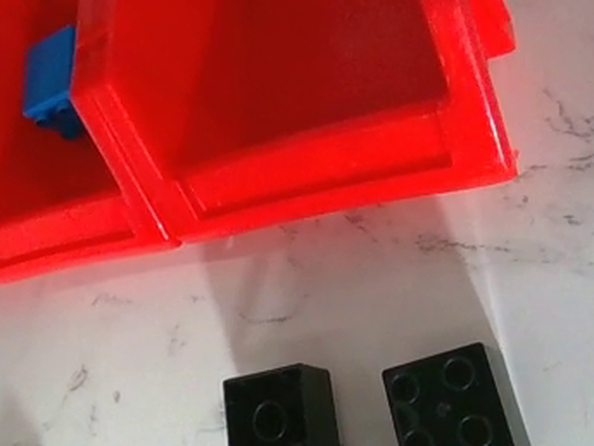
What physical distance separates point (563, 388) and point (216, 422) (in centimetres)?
12.3

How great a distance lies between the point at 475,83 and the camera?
0.183m

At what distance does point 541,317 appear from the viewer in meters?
0.208

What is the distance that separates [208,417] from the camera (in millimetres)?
257

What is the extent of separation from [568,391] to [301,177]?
0.101 m

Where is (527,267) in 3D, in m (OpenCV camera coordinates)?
(0.069, 0.014, 0.214)

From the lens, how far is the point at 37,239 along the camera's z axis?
0.925 ft

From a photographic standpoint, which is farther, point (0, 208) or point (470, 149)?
point (0, 208)

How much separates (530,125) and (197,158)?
114mm

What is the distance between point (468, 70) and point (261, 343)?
0.412ft

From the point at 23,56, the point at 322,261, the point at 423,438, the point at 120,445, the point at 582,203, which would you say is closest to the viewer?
the point at 423,438

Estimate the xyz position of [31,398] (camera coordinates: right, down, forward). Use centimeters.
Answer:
(-12.7, 8.4, 31.2)

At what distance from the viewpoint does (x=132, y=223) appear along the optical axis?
253 mm

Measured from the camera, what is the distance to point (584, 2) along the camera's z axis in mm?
230

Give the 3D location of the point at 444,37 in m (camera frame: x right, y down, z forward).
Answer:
(0.037, -0.047, 0.179)

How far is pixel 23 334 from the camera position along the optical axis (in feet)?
1.076

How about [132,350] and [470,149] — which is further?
[132,350]

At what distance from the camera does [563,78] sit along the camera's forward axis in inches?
8.89

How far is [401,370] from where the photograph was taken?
0.662ft

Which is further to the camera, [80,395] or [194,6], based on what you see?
[80,395]

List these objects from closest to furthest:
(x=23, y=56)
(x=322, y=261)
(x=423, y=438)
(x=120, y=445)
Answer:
(x=423, y=438) < (x=322, y=261) < (x=120, y=445) < (x=23, y=56)

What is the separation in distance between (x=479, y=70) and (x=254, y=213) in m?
0.087

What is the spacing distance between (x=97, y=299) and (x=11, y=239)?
48mm
